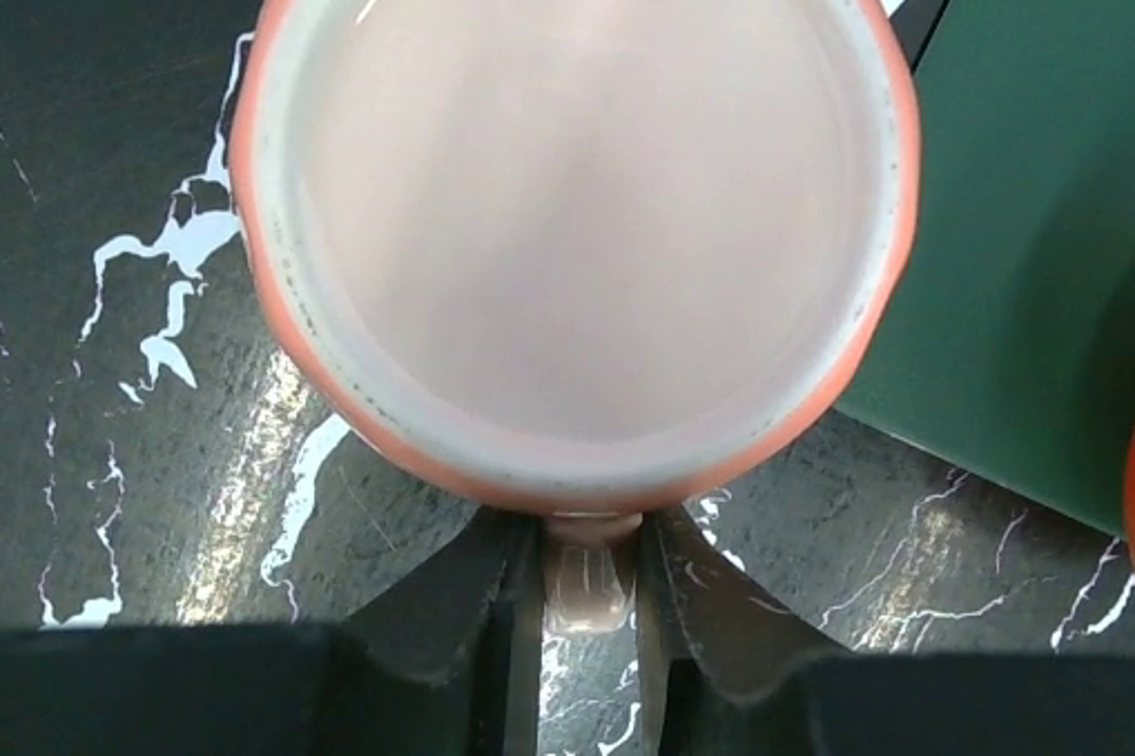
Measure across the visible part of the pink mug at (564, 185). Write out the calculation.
True size ≈ 8.3 cm
Edges: (235, 185), (917, 185)
Size in the image = 917 − 235 = 682 px
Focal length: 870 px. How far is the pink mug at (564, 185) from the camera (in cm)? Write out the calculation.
Depth = focal length × true size / size in the image = 870 × 8.3 / 682 = 10.6 cm
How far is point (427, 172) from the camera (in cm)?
10.2
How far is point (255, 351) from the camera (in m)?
0.18
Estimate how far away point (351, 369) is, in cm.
10.3
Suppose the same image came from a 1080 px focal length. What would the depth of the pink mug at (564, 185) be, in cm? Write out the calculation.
Depth = focal length × true size / size in the image = 1080 × 8.3 / 682 = 13.1 cm
